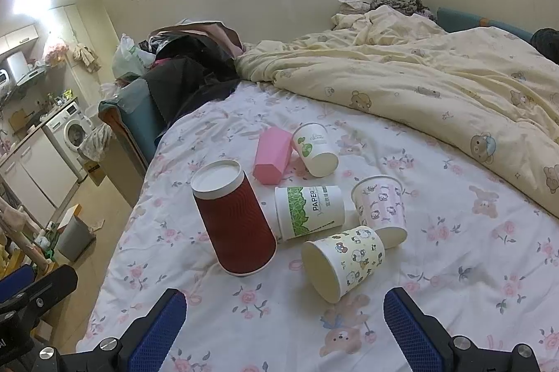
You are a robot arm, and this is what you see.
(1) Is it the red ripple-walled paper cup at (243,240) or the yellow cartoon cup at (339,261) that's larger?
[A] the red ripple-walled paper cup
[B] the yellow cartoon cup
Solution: A
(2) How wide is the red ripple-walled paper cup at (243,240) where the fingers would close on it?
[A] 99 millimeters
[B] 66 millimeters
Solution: B
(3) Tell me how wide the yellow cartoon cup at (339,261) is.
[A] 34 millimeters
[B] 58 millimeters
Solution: B
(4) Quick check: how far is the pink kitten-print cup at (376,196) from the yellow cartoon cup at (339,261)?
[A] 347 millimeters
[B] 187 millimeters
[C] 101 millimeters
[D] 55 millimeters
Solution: C
